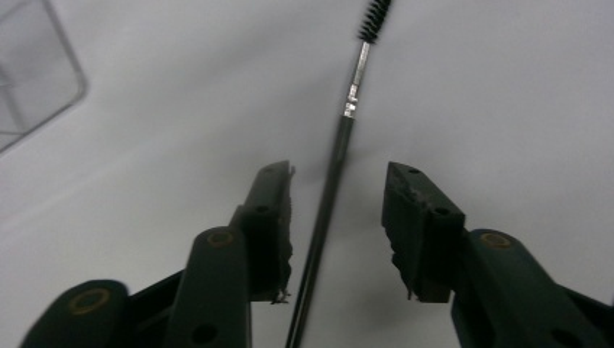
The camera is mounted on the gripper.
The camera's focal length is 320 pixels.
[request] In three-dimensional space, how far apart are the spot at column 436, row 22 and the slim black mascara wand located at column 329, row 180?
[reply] 2.9 in
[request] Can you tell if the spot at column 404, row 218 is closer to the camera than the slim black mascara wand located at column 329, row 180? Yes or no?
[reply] yes
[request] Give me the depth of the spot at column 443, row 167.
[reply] 4.8 in
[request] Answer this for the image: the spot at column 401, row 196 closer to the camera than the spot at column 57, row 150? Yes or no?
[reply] yes
